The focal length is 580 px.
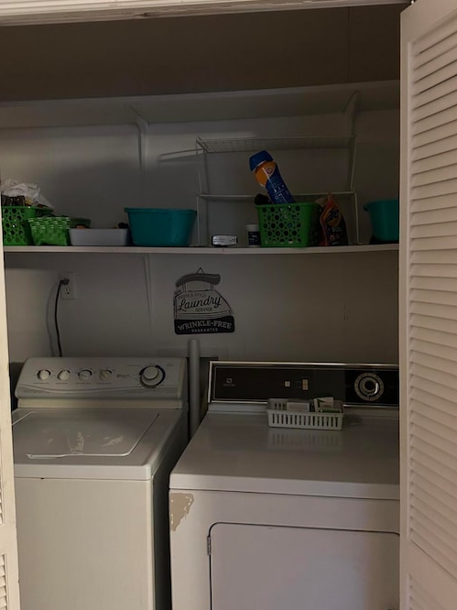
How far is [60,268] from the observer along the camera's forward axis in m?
2.62

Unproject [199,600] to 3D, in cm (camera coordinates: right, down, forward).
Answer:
(-9, 86, 171)

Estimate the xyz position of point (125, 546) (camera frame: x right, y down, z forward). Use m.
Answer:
(-0.30, 0.70, 1.70)

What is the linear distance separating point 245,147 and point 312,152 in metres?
0.28

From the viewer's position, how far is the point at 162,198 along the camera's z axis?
8.32 ft

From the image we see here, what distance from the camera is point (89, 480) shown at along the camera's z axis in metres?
1.70

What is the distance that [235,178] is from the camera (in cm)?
250

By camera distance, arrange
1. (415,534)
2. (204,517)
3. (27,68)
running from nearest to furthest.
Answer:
(415,534) < (204,517) < (27,68)

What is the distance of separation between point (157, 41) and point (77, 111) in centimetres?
68

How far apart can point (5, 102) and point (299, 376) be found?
1629mm

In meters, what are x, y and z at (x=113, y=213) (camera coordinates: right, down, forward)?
(-0.51, -0.40, 2.57)

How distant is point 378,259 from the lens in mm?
2420

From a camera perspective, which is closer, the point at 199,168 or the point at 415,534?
the point at 415,534

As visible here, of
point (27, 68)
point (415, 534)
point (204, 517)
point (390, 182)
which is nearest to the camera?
point (415, 534)

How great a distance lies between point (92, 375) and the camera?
2.34 m

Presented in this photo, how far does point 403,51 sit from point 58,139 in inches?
69.2

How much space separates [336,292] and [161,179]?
2.95 feet

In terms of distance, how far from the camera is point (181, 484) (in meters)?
1.68

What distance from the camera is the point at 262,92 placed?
2.12 m

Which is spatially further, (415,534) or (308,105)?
(308,105)

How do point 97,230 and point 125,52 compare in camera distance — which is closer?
point 125,52

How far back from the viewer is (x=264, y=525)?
166 centimetres

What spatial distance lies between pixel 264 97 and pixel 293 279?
756 millimetres
